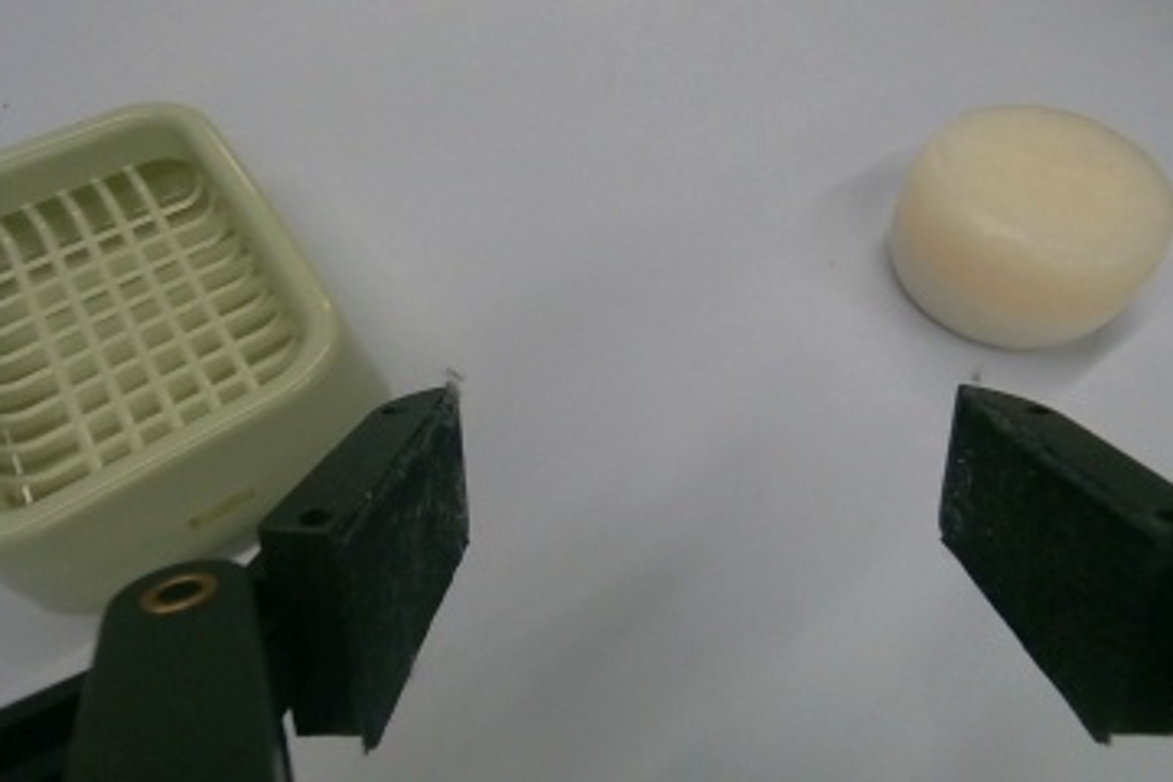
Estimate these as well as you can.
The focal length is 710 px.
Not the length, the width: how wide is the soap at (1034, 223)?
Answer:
6.1 centimeters
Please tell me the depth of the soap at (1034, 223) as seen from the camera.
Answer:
16.9 centimeters
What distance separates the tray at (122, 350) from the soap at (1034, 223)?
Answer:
22.3 centimeters
